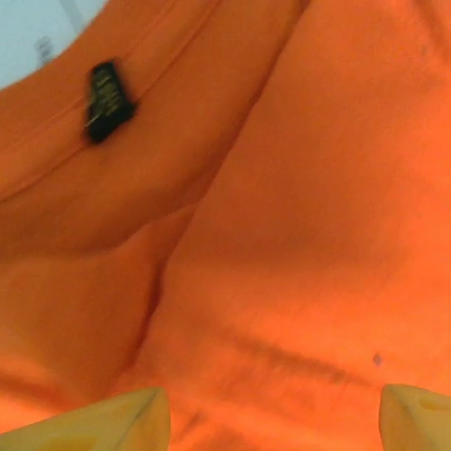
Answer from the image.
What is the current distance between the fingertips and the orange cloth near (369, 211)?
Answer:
approximately 7 cm
